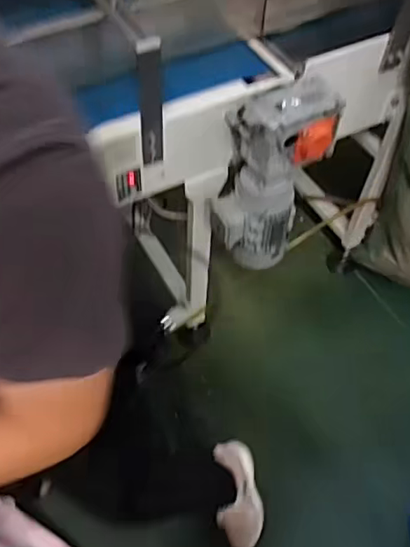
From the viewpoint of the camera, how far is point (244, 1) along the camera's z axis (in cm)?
106.2

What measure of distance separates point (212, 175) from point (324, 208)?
632 millimetres

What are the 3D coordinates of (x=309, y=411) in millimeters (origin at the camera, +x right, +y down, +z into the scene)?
(298, 396, 1574)

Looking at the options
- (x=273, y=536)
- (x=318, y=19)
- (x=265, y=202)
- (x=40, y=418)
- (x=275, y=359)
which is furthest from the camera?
(x=275, y=359)

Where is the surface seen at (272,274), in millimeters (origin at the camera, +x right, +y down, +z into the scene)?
(205, 3, 1680)

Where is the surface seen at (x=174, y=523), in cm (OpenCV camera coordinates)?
(-7.5, 60.8, 131.3)

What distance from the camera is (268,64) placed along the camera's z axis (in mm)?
1069

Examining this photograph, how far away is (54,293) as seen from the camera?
1.202 feet

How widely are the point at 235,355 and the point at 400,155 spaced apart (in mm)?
688

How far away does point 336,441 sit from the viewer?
5.065 ft

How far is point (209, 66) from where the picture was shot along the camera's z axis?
47.59 inches

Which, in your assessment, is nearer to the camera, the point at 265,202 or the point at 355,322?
the point at 265,202

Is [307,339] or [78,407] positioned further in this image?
[307,339]

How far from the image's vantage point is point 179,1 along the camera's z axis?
109.9 cm

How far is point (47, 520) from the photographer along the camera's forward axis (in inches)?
49.15

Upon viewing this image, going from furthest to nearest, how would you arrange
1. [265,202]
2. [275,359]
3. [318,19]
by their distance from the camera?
[275,359] > [318,19] > [265,202]

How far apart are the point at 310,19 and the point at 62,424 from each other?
988 millimetres

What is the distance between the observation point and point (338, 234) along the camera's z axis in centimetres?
167.5

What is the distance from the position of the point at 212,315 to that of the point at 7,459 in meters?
1.164

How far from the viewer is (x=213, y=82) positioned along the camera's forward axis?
123.1cm

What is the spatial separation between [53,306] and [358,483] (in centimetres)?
134.8

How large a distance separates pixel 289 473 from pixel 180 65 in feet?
3.469

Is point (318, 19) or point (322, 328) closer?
point (318, 19)
